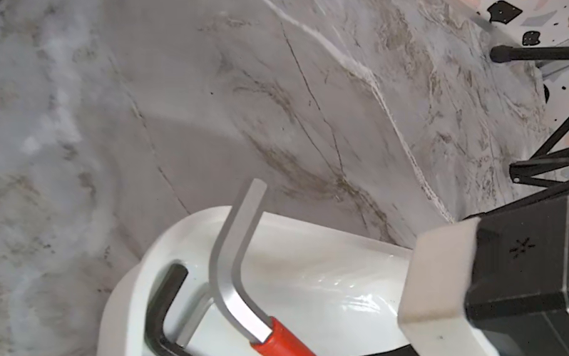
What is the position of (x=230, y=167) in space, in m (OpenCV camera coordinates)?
(-0.028, -0.003, 0.295)

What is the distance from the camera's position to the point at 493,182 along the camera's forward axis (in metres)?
0.505

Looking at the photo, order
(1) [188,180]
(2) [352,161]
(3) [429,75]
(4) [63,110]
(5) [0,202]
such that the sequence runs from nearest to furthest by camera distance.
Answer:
(5) [0,202] < (4) [63,110] < (1) [188,180] < (2) [352,161] < (3) [429,75]

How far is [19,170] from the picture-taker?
9.12 inches

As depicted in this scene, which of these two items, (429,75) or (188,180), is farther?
(429,75)

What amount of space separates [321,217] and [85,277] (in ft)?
0.492

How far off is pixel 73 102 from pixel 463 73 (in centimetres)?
38.5

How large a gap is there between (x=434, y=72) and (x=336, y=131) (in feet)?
0.540

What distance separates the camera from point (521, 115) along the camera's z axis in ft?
1.950

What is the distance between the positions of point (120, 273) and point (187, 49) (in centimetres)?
12.3

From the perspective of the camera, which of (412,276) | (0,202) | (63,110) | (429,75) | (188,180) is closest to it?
(412,276)

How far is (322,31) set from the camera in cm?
37.5

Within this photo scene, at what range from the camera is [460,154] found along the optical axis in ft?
1.542

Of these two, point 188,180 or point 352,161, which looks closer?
point 188,180

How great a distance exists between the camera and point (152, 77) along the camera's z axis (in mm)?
281

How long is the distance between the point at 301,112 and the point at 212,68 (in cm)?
6.5

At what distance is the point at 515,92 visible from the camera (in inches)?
23.40

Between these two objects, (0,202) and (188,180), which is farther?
(188,180)

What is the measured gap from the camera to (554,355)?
0.315 ft

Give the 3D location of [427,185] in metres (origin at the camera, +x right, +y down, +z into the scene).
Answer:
(0.128, 0.006, 0.421)

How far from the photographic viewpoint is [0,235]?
220 mm

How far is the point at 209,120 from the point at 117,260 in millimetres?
91

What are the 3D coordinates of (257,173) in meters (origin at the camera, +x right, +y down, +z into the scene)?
(-0.014, 0.000, 0.307)
